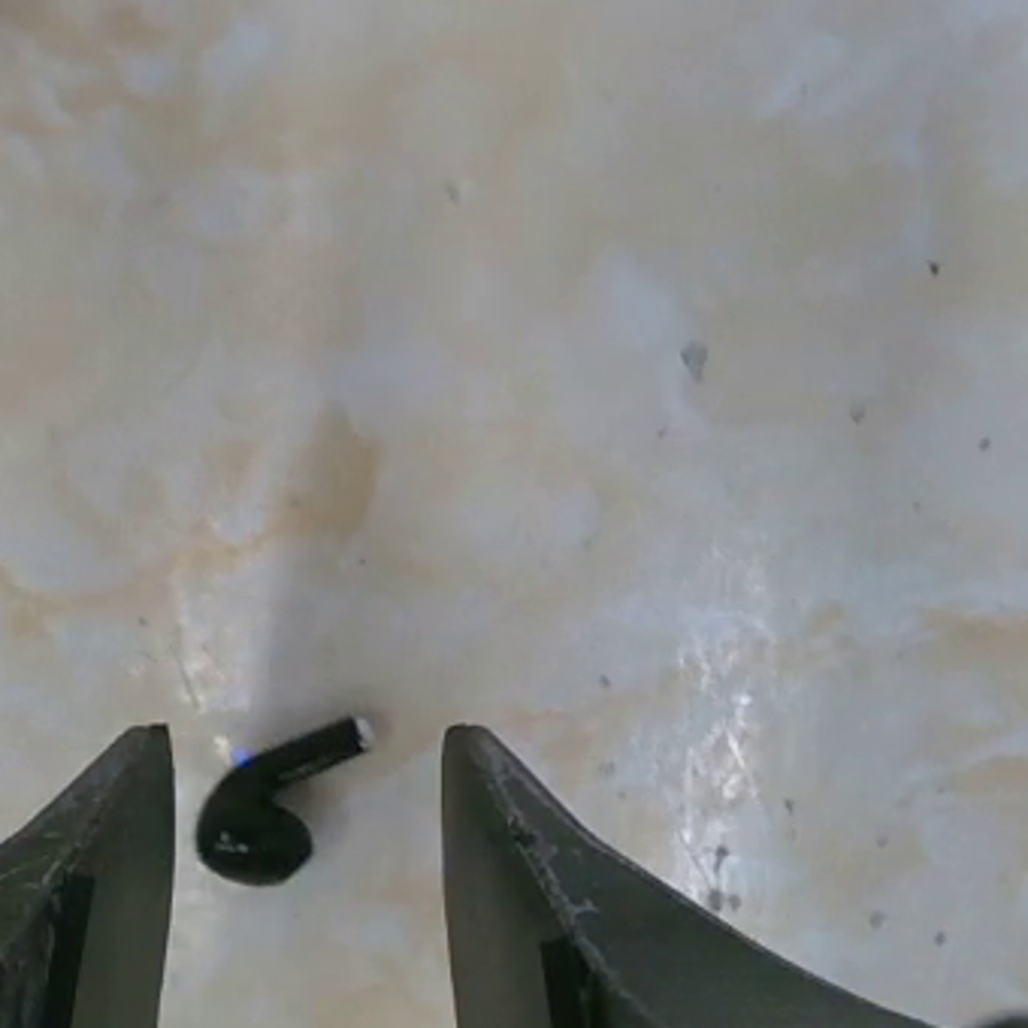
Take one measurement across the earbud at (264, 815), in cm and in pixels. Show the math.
Physical size ≈ 2.7 cm
Opposite edges: (231, 878), (311, 729)
Apparent size = √((311 - 231)² + (878 - 729)²) = 169 px
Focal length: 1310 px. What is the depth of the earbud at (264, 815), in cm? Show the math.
Depth = focal length · physical size / apparent size = 1310 · 2.7 / 169 = 20.9 cm
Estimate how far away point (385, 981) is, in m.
0.208
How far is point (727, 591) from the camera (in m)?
0.199
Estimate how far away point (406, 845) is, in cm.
20.6
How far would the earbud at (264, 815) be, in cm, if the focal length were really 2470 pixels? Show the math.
Depth = focal length · physical size / apparent size = 2470 · 2.7 / 169 = 39.5 cm
